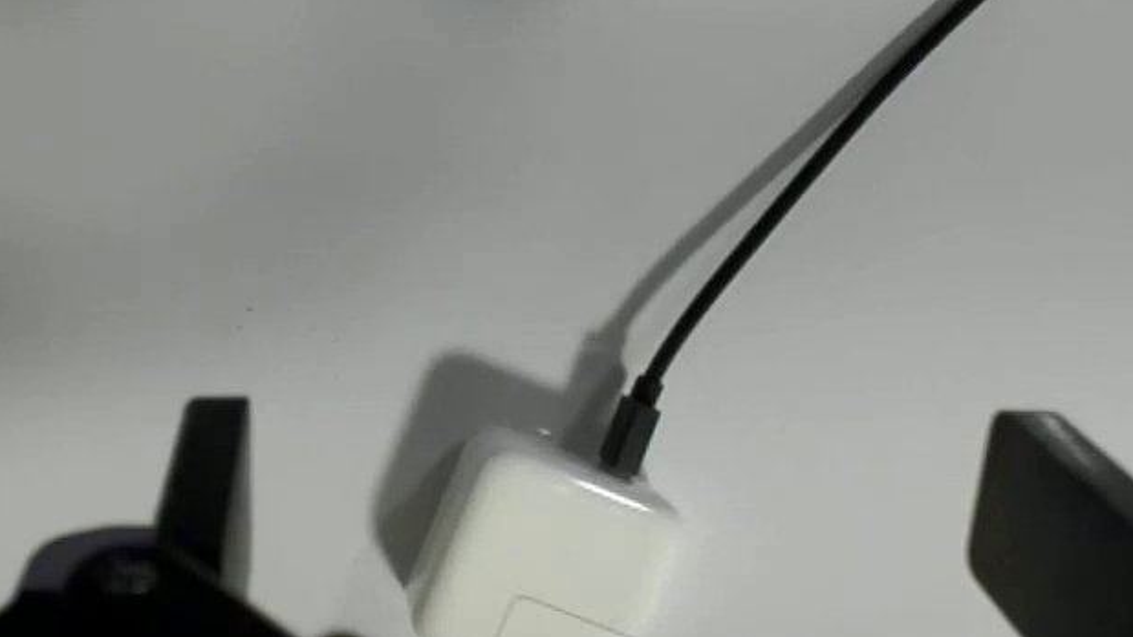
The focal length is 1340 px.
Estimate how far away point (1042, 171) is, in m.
0.290
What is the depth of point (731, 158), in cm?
28.9
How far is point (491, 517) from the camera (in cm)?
26.4
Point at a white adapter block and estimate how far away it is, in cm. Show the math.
Location: (550, 546)
Opposite edges: (433, 525), (652, 613)
Size in the image = √((652 − 433)² + (613 − 525)²) = 236 px
True size ≈ 4.6 cm
Depth = focal length × true size / size in the image = 1340 × 4.6 / 236 = 26.1 cm
